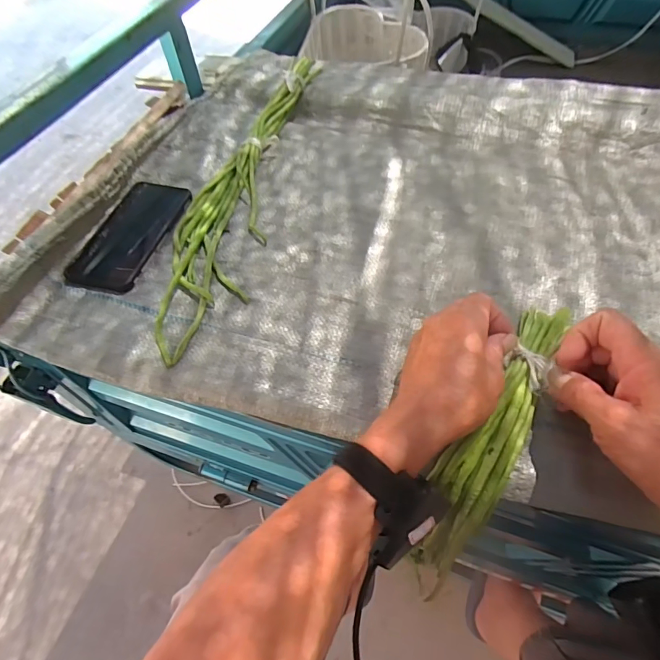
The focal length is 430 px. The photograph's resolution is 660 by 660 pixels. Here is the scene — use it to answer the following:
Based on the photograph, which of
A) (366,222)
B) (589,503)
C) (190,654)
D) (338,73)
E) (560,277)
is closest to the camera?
(190,654)

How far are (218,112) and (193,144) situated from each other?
0.091 meters

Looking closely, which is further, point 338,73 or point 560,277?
point 338,73

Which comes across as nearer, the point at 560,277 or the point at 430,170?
the point at 560,277

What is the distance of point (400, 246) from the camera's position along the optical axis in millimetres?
497

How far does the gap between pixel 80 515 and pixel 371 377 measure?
3.772 feet

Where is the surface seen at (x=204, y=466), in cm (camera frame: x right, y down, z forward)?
(-19.5, 21.3, 67.5)

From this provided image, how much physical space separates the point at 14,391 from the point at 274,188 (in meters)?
0.411

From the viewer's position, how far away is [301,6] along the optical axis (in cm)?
94.1

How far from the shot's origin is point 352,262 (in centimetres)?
48.5

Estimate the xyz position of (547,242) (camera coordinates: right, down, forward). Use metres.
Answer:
(0.244, -0.098, 0.487)

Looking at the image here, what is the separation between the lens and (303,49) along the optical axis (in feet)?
3.173

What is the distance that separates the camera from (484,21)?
1.250m

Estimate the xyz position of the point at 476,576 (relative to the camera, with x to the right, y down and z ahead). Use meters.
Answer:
(0.234, 0.395, 0.694)

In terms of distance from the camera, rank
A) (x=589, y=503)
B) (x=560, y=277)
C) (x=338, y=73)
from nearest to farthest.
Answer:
(x=589, y=503)
(x=560, y=277)
(x=338, y=73)

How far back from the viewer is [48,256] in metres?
0.474

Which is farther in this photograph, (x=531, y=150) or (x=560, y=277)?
(x=531, y=150)

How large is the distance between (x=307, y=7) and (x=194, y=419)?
933 mm

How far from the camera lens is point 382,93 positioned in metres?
0.663

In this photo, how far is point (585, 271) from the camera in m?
0.457

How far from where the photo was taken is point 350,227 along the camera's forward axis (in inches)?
20.49

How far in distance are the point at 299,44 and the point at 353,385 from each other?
88.8 centimetres

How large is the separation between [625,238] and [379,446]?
0.393m
